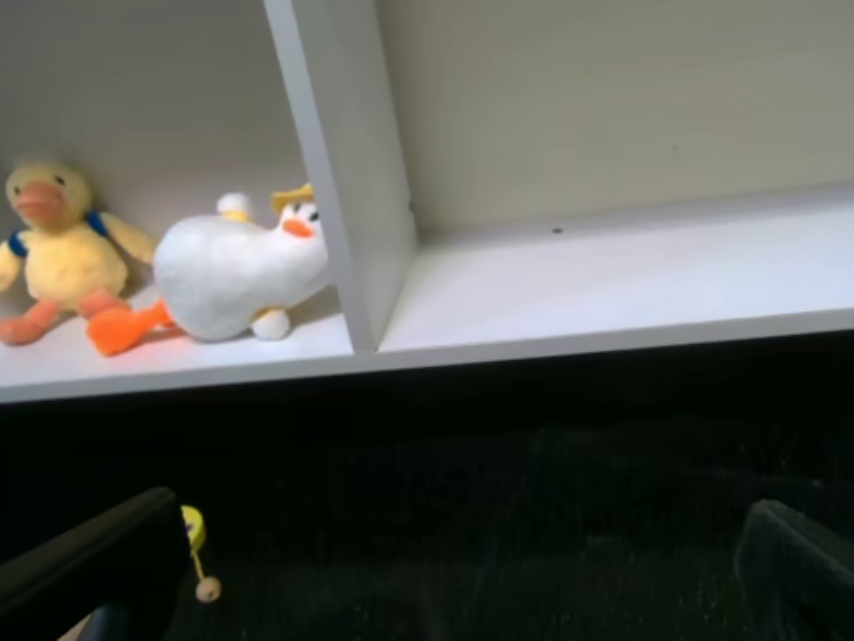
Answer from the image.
Would moving the gripper 21 inches in its pointing direction leave it still before the yellow plush duck @ (64, 251)? Reply YES or NO.
NO
Calculate the gripper-frame translation, excluding approach, that aligns the gripper with the white divider @ (326, 29).
Left: 2.9 inches and up: 2.6 inches
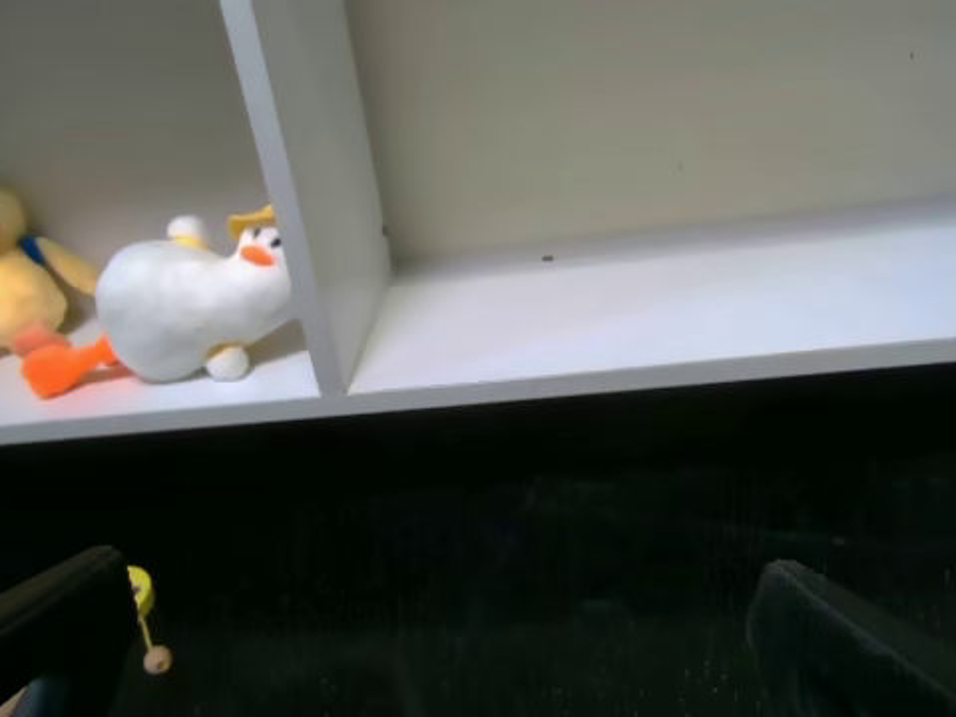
Would moving the gripper 8 inches in its pointing direction leave it still before the yellow plush duck @ (0, 289)? Reply YES or NO.
YES
Calculate the gripper-frame translation, excluding approach, that aligns the gripper with the white divider @ (289, 32).
Left: 2.8 inches and up: 2.6 inches
